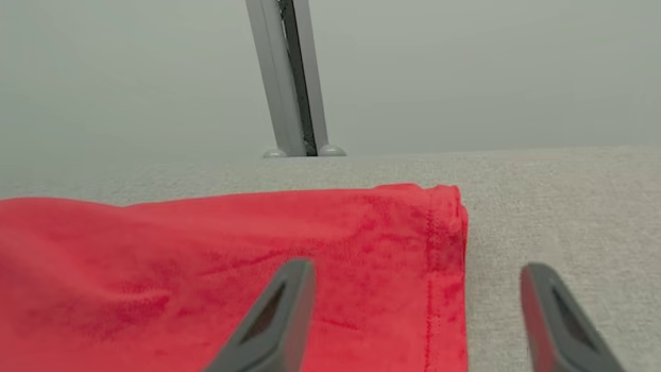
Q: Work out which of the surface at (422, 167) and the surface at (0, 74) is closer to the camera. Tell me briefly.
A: The surface at (422, 167) is closer.
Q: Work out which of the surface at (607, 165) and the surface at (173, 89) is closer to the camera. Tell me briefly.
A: The surface at (607, 165) is closer.
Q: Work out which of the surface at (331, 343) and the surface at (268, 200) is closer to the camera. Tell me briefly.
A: The surface at (331, 343) is closer.
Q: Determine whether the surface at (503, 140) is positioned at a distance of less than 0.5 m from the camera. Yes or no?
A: No.
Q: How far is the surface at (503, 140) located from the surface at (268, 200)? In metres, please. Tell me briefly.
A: roughly 0.507 m
